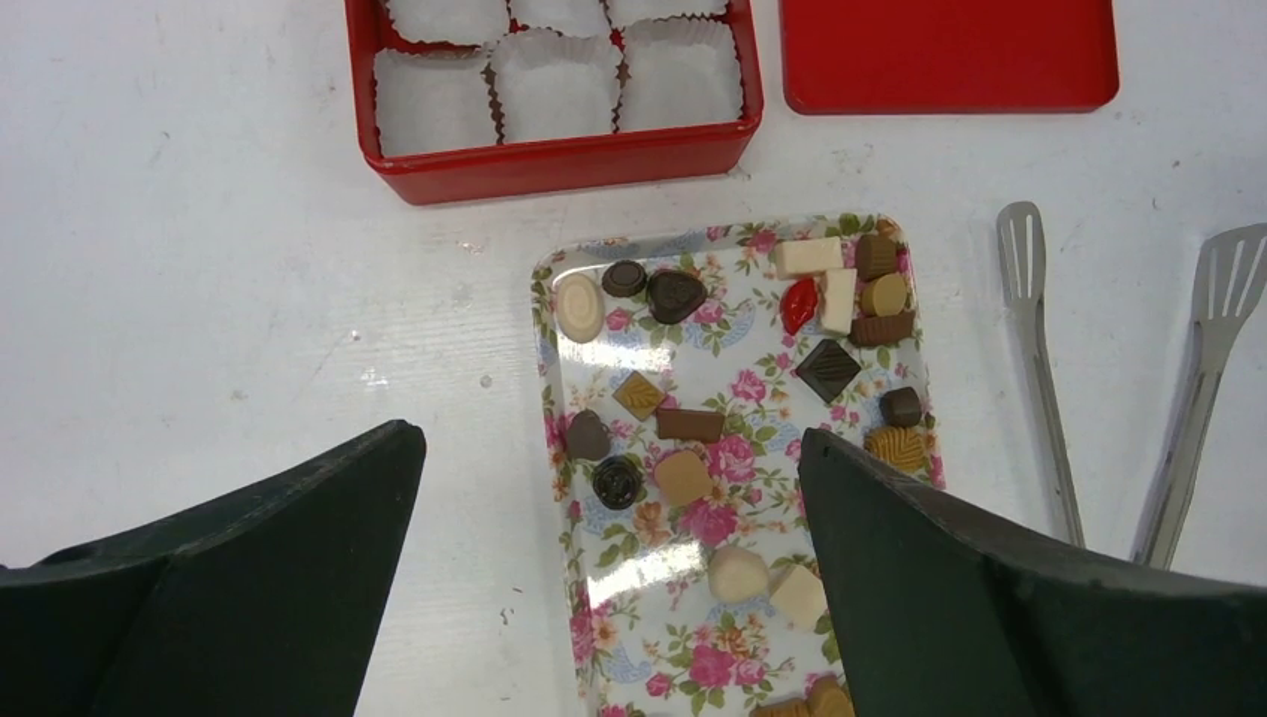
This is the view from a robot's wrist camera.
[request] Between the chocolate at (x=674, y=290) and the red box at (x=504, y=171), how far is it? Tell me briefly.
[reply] Somewhere around 4.3 in.
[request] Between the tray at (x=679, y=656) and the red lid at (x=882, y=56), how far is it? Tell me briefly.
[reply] Somewhere around 14.5 in.
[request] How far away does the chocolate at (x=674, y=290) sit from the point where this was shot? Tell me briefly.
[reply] About 13.9 in from the camera.
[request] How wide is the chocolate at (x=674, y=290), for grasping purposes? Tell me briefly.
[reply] 1.3 in or so.
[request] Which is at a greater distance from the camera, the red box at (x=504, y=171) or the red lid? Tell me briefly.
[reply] I think the red lid.
